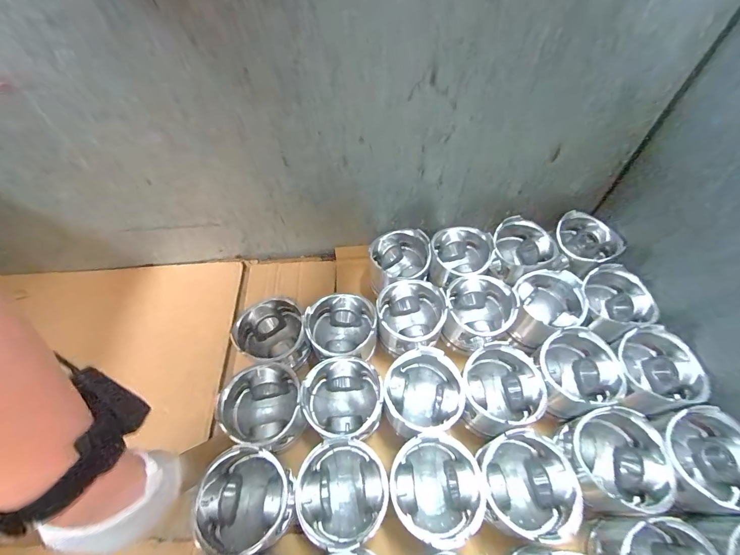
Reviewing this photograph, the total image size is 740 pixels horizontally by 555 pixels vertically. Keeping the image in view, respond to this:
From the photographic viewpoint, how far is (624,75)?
0.36 m

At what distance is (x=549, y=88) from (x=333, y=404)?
457 millimetres

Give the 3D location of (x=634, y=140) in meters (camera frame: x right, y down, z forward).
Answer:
(0.357, -0.185, 0.439)

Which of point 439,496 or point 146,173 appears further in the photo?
point 146,173

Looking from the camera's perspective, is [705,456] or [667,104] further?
[667,104]

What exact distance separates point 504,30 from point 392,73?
4.53 inches

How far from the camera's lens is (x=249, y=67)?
33.0cm

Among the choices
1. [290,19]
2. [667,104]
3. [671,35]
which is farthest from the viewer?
[667,104]

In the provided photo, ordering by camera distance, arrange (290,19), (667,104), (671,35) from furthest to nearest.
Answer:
1. (667,104)
2. (671,35)
3. (290,19)

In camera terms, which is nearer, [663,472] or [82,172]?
[663,472]

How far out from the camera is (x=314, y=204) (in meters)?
0.48

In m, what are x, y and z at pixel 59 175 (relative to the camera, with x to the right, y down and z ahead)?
(-0.417, -0.137, 0.438)

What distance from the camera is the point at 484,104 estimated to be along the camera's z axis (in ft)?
1.25

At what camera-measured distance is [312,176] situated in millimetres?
439

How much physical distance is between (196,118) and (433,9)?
27.3 centimetres

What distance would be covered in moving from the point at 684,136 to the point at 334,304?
48.4 cm

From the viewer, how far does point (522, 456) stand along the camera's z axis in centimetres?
37.1

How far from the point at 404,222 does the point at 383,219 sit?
1.42 inches

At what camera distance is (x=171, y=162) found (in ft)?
1.35

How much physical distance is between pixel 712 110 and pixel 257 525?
0.68m

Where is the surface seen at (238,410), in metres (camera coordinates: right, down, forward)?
(-0.159, 0.161, 0.393)

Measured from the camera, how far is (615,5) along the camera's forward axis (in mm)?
308

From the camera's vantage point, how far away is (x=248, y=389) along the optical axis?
404mm
